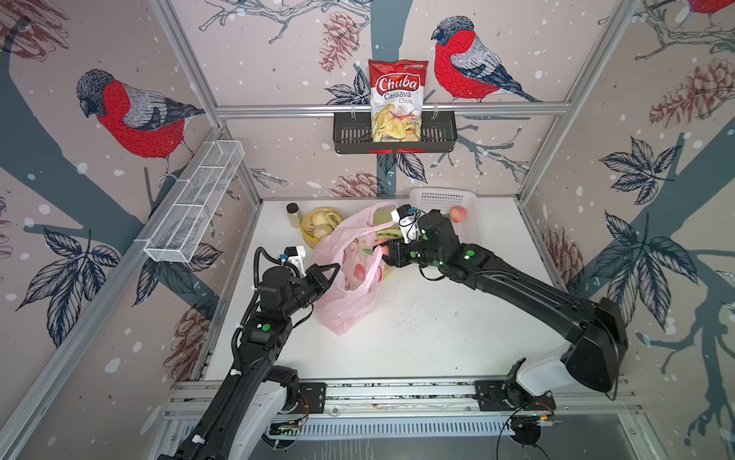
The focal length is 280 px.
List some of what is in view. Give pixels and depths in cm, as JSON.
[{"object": "horizontal aluminium rail", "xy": [498, 109], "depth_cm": 96.7}, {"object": "Chuba cassava chips bag", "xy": [397, 112], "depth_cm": 87.0}, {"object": "black wire shelf basket", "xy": [352, 132], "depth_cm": 95.8}, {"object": "spice jar pale contents", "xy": [294, 214], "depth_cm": 107.2}, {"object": "white wire mesh basket", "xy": [193, 199], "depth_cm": 80.0}]
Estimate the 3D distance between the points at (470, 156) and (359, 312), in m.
0.779
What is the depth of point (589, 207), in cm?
89.2
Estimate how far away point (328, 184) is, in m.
1.233
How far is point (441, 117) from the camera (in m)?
0.946
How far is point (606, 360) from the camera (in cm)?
40.8
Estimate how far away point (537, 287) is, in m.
0.486
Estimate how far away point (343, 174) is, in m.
1.204
